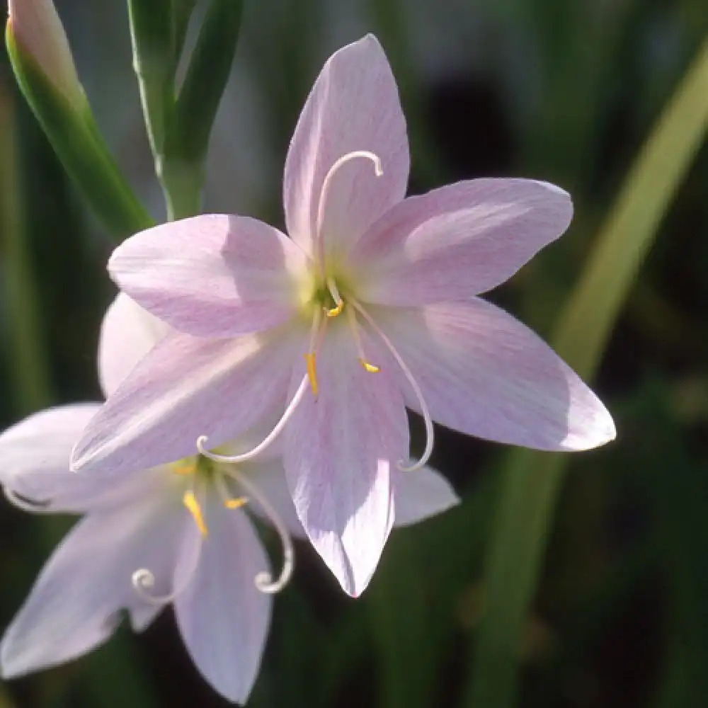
Compute the depth of the yellow anther at pixel (312, 371) in camera coordinates. No need to be exact. The yellow anther at pixel (312, 371) appears at a camera distance of 0.15 m.
How far apart are the pink flower at pixel (345, 324) and the yellow anther at pixel (312, 371) in real space, point to point? No need to be exact. A straight line from the pink flower at pixel (345, 324) to the yellow anther at pixel (312, 371) would be 0.01 m long.
Determine the distance from the white filament at pixel (413, 386) to the pale pink petal at pixel (345, 459). No need to be exact. The distance separating the white filament at pixel (413, 386) and the pale pink petal at pixel (345, 459) is roughly 0.01 m.
